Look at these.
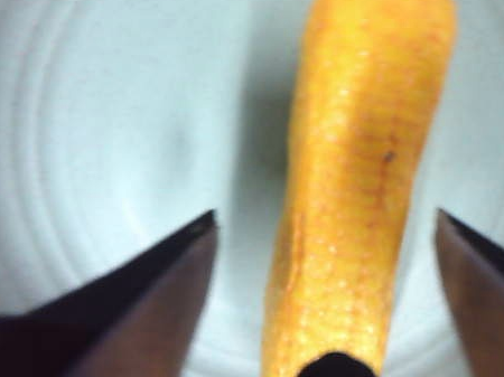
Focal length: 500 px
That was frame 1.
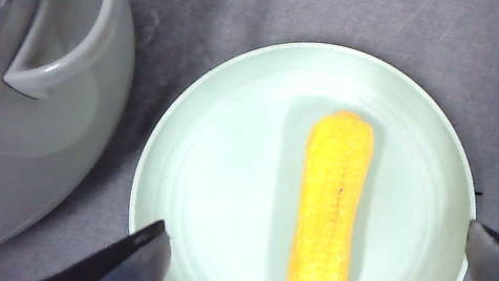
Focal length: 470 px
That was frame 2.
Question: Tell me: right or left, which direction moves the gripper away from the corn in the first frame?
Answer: left

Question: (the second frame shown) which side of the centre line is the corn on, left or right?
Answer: right

